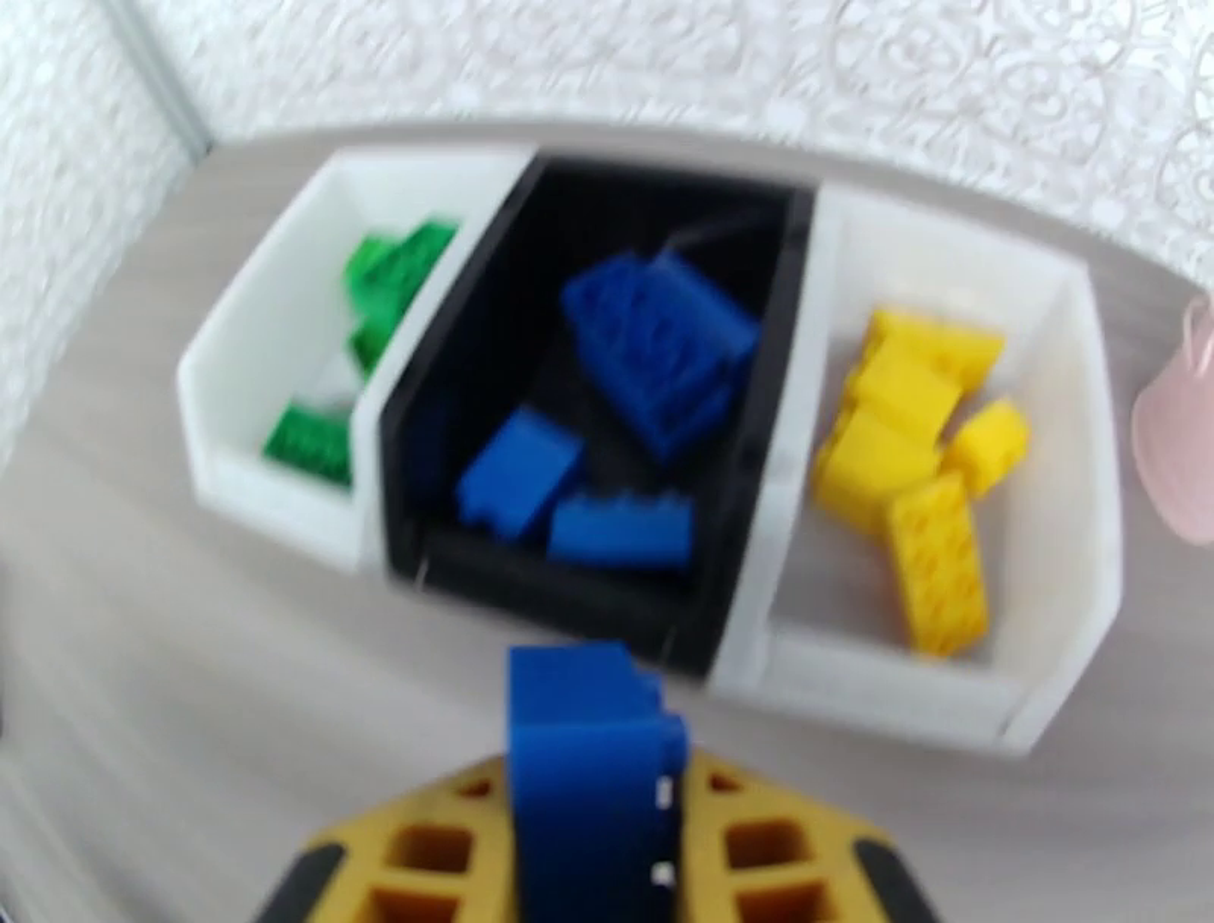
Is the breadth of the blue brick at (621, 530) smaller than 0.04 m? yes
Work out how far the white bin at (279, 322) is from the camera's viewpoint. 0.278 m
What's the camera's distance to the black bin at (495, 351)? 0.247 m
